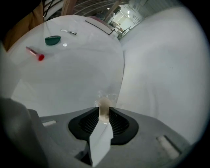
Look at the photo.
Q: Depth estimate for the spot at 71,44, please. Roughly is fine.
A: 0.14 m or so.
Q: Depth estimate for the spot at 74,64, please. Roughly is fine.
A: 0.13 m or so.
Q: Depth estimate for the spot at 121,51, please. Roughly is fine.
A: 0.29 m or so.
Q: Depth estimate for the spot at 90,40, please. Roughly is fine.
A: 0.19 m or so.
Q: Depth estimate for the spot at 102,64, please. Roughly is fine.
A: 0.17 m or so.
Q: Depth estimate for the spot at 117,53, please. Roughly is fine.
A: 0.25 m or so.
